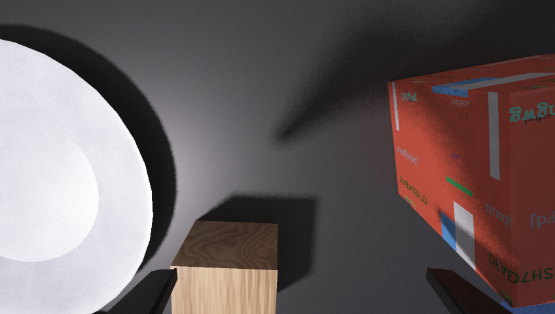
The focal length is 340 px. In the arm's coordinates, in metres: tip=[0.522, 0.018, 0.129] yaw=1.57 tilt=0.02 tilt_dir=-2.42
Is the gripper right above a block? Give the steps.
Block: at (226, 269)
Spot straight below the gripper: (292, 192)
Error right in the image ≈ -0.030 m
Error up in the image ≈ -0.019 m
Image right, in the arm's axes = (cos(yaw), sin(yaw)) = (cos(1.57), sin(1.57)) = (0.001, 1.000)
Image up, in the arm's axes = (-sin(yaw), cos(yaw)) = (-1.000, 0.001)
Move = error right × image right + error up × image up = -0.030 × (0.001, 1.000) + (-0.019) × (-1.000, 0.001) = (0.019, -0.030) m
Target = tip + move = (0.522, 0.018) + (0.019, -0.030) = (0.541, -0.012) m
Distance to move = √(0.019² + (-0.030)²) = 0.036 m
Lined up (within 0.02 m)? 0.036 ≥ 0.02, so no
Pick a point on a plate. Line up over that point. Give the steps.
Plate: at (65, 191)
Spot straight below the gripper: (292, 192)
Error right in the image ≈ -0.125 m
Error up in the image ≈ 0.002 m
Image right, in the arm's axes = (cos(yaw), sin(yaw)) = (cos(1.57), sin(1.57)) = (0.001, 1.000)
Image up, in the arm's axes = (-sin(yaw), cos(yaw)) = (-1.000, 0.001)
Move = error right × image right + error up × image up = -0.125 × (0.001, 1.000) + 0.002 × (-1.000, 0.001) = (-0.002, -0.125) m
Target = tip + move = (0.522, 0.018) + (-0.002, -0.125) = (0.520, -0.107) m
Distance to move = √((-0.002)² + (-0.125)²) = 0.125 m
Lined up already (within 0.02 m)? 0.125 ≥ 0.02, so no
